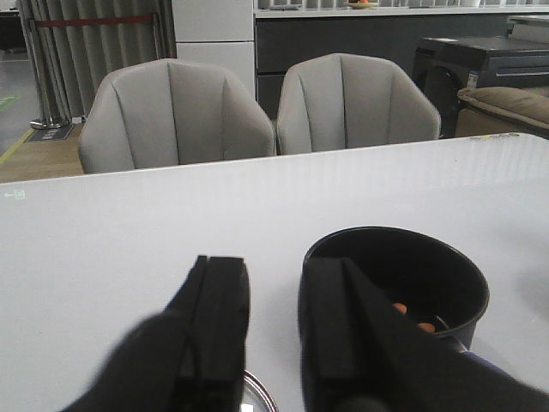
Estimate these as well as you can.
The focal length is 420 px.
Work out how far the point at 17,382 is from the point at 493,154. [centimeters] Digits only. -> 93.7
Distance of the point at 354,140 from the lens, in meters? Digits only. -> 1.272
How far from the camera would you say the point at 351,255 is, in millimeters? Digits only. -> 484
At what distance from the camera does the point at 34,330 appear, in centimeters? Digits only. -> 46.2
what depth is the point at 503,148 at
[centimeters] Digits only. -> 96.3
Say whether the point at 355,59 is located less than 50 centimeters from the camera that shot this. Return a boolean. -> false
